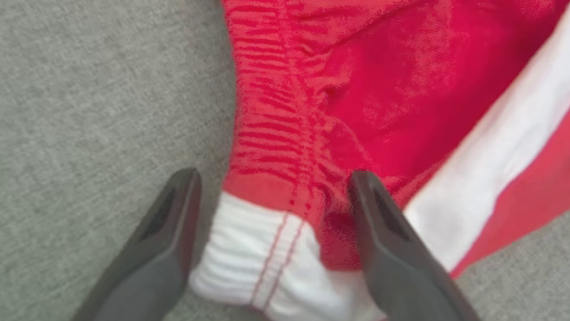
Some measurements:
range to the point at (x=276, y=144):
89 mm.
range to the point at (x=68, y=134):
103 mm.
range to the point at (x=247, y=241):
83 mm.
